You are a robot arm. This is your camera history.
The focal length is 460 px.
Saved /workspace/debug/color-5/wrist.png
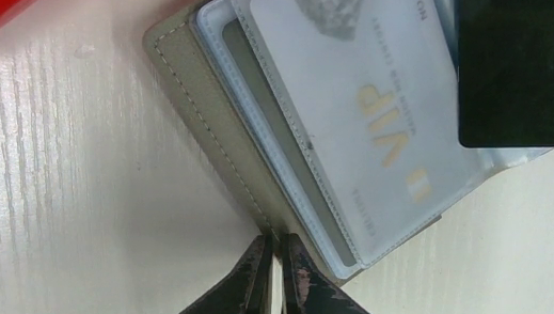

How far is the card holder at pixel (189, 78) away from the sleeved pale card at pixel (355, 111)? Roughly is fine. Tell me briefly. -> Best guess: 5cm.
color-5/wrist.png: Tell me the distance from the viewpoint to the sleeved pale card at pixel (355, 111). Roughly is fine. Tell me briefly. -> I'd say 13cm.
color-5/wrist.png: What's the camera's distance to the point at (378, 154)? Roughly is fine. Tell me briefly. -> 14cm, roughly.
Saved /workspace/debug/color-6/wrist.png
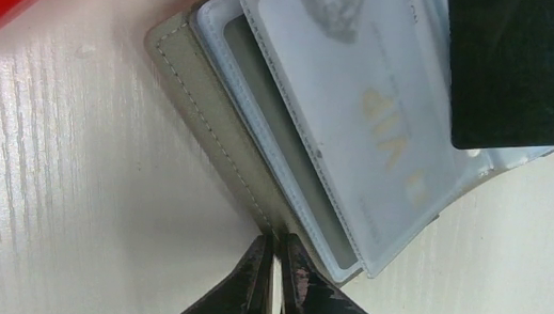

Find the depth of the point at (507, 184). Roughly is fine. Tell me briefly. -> Maybe 17cm.
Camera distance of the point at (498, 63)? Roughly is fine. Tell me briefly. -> Close to 14cm.
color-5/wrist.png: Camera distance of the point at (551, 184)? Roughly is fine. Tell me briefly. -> About 17cm.
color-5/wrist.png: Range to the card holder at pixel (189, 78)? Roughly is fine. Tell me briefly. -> The camera is 12cm from the card holder at pixel (189, 78).
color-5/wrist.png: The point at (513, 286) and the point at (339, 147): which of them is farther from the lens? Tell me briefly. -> I'd go with the point at (513, 286).
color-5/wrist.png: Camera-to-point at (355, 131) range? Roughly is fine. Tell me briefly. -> Its depth is about 13cm.
